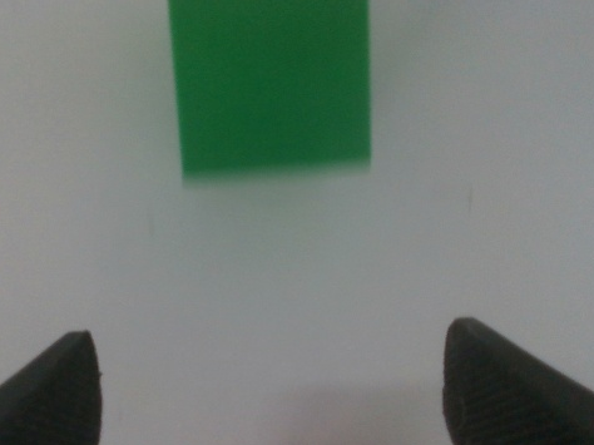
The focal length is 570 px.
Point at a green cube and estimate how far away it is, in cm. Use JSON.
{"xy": [268, 53], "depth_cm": 15.3}
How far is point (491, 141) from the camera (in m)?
0.20
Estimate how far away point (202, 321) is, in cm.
20.1
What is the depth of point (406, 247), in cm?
20.7
